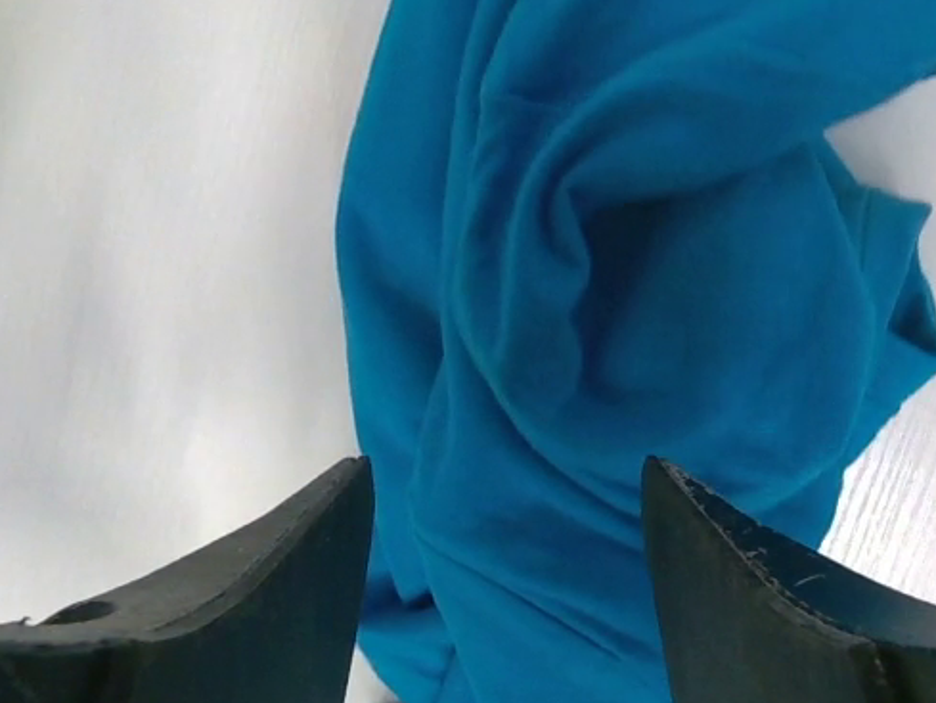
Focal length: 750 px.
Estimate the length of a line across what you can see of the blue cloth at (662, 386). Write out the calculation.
Physical span ≈ 15.6 cm
Edge pixels: (351, 386), (919, 386)
Span in pixels = 919 - 351 = 568 px
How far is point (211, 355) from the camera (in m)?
0.26
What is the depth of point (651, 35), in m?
0.15
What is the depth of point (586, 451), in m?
0.17
